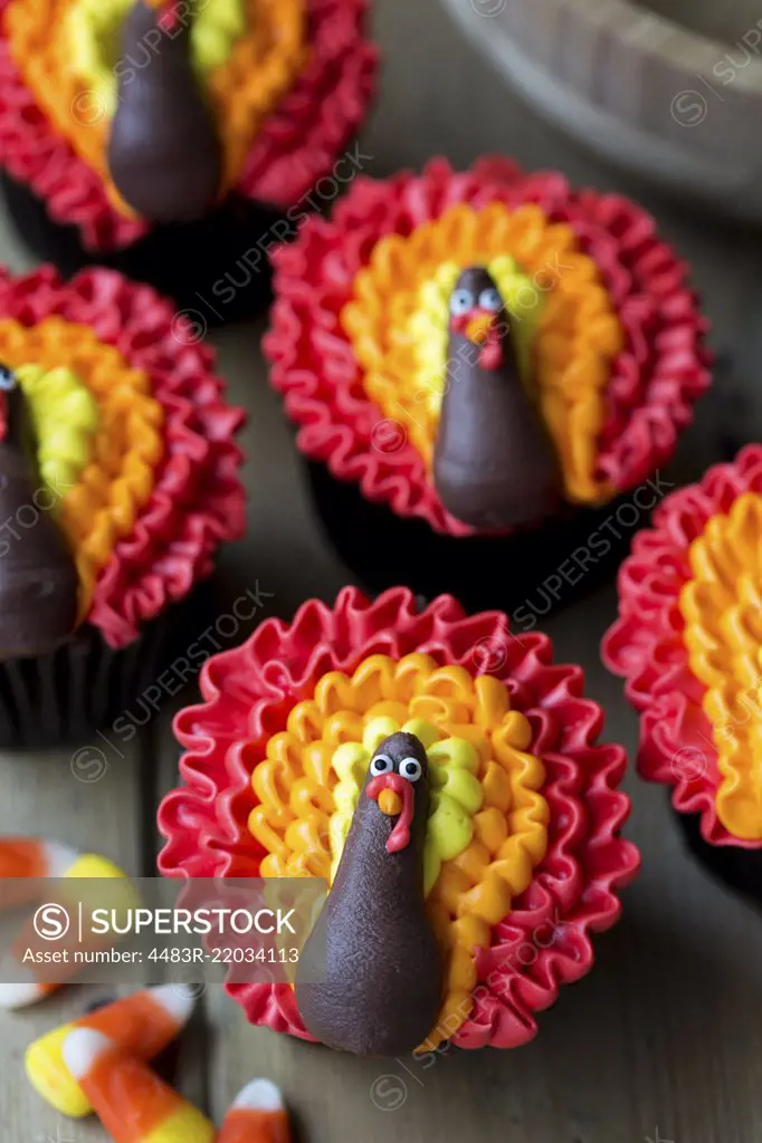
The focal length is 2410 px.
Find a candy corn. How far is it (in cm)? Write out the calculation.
Position in the image: (122, 1028)
Endpoints: (32, 1086), (187, 995)
Size in the image = √((187 - 32)² + (1086 - 995)²) = 180 px
Physical size ≈ 2.7 cm
Distance from the camera = focal length × physical size / size in the image = 2410 × 2.7 / 180 = 36.1 cm
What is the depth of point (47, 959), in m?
0.37
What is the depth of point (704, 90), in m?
0.34
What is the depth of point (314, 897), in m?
0.34
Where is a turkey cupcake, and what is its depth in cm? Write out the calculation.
Position in the image: (407, 817)
Endpoints: (266, 622), (546, 1006)
Size in the image = √((546 - 266)² + (1006 - 622)²) = 475 px
Physical size ≈ 6.7 cm
Distance from the camera = focal length × physical size / size in the image = 2410 × 6.7 / 475 = 34.0 cm
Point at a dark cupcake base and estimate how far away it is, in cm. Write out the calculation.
Position in the image: (477, 562)
Endpoints: (330, 537), (618, 565)
Size in the image = √((618 - 330)² + (565 - 537)²) = 289 px
Physical size ≈ 4.8 cm
Distance from the camera = focal length × physical size / size in the image = 2410 × 4.8 / 289 = 40.0 cm
